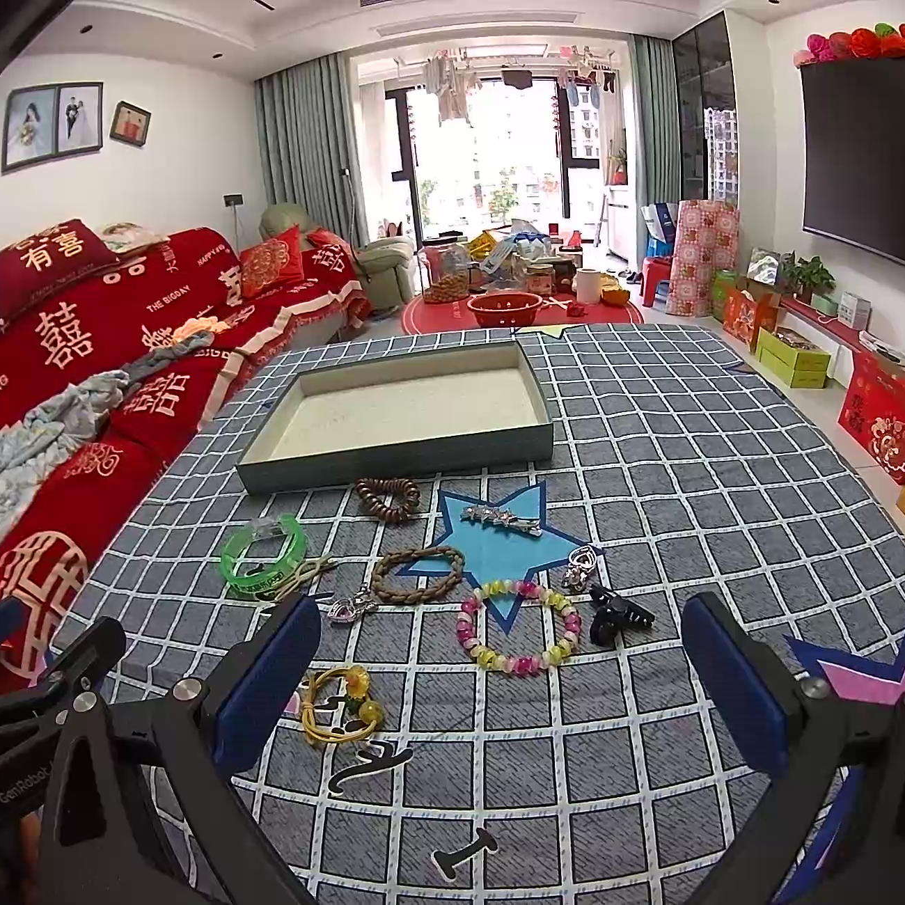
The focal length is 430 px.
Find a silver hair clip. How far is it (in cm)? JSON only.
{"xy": [477, 514], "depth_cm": 31.4}
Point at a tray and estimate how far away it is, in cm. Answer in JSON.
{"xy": [469, 406], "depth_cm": 45.4}
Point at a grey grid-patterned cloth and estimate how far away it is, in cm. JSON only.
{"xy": [608, 780], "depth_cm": 16.2}
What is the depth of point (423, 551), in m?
0.29
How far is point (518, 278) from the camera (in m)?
1.32
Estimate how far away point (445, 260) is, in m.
1.37
